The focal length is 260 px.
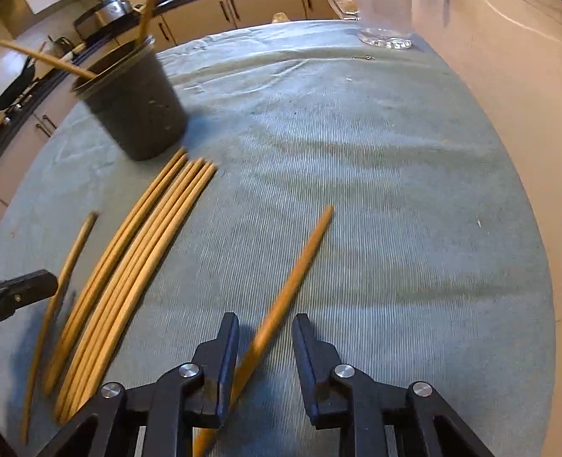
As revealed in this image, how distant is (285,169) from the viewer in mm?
174

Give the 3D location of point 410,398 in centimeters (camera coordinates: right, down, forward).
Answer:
(4.1, 5.0, 6.0)

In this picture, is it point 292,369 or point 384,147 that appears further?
point 384,147

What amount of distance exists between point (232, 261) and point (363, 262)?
0.073 m

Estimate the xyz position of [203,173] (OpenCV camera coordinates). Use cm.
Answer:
(-5.7, -4.1, 18.4)

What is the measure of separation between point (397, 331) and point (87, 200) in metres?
0.276

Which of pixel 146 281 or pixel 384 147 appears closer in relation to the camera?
pixel 146 281

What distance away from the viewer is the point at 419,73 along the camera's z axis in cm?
22.3

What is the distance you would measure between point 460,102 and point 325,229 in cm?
21.0

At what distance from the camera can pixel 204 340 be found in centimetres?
12.4

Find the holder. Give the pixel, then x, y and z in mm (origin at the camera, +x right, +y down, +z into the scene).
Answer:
(137, 100), at (-109, -104, 164)

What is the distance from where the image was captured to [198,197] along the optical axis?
176 mm

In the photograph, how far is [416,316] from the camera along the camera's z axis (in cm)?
11.3

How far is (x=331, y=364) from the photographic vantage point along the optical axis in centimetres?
8.1

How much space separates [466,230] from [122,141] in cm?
27.1

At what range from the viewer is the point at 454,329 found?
0.105m

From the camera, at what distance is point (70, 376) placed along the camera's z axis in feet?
0.371

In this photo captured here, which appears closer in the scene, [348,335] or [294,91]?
[348,335]

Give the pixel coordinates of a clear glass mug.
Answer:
(383, 3)
